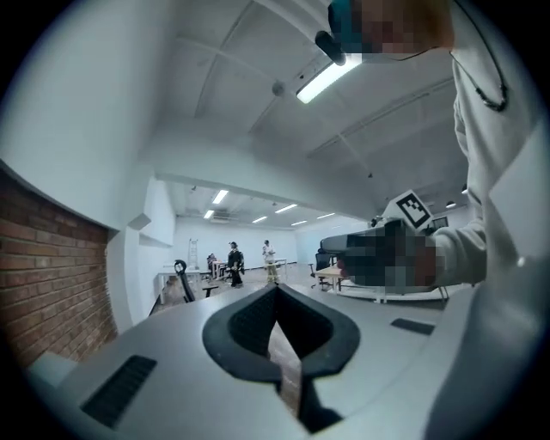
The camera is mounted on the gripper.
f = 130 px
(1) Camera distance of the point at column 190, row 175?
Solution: The estimated depth of the point at column 190, row 175 from the camera is 143.4 centimeters.
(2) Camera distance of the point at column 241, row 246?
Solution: The estimated depth of the point at column 241, row 246 from the camera is 743.1 centimeters.
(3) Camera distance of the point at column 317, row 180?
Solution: The estimated depth of the point at column 317, row 180 from the camera is 319.4 centimeters.
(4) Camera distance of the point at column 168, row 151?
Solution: The estimated depth of the point at column 168, row 151 from the camera is 128.0 centimeters.
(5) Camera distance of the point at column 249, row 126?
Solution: The estimated depth of the point at column 249, row 126 from the camera is 201.0 centimeters.
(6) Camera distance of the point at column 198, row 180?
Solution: The estimated depth of the point at column 198, row 180 from the camera is 153.7 centimeters.
